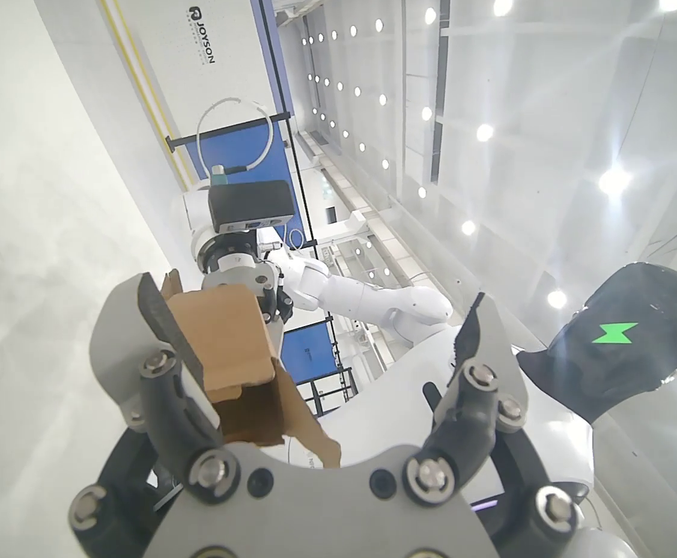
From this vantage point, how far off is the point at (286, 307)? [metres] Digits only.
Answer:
0.3
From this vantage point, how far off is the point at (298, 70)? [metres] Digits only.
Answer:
6.9
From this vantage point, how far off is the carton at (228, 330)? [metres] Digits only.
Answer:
0.2
